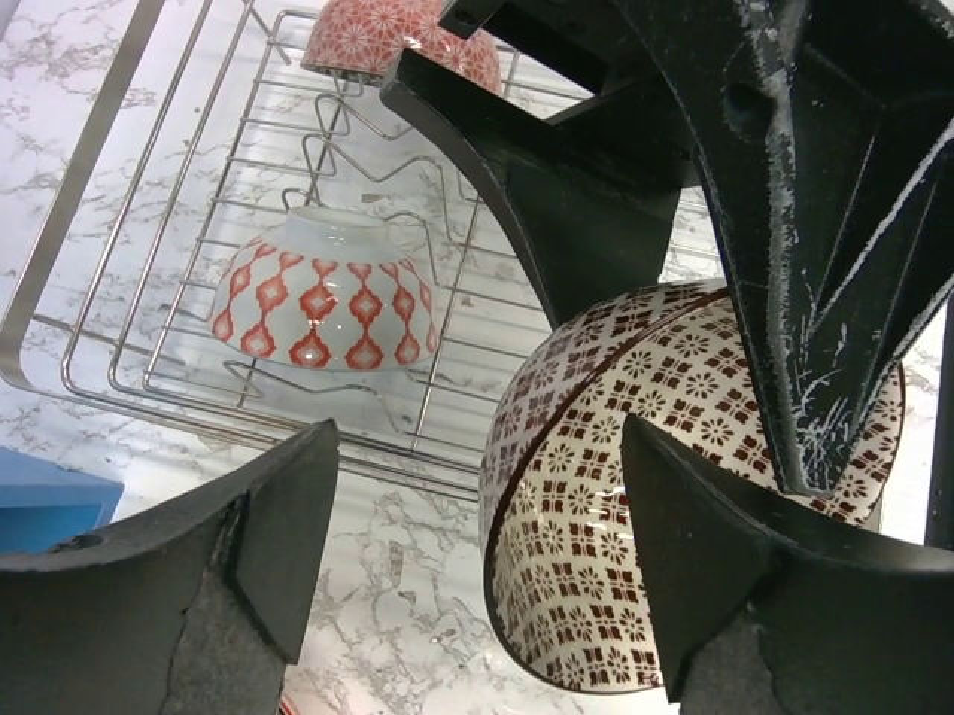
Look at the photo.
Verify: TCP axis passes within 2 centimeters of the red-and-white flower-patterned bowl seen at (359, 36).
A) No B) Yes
A
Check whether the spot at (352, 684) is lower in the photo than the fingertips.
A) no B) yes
B
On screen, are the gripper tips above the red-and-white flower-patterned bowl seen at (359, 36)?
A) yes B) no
B
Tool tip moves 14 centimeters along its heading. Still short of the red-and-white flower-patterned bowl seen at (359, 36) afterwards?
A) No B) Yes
B
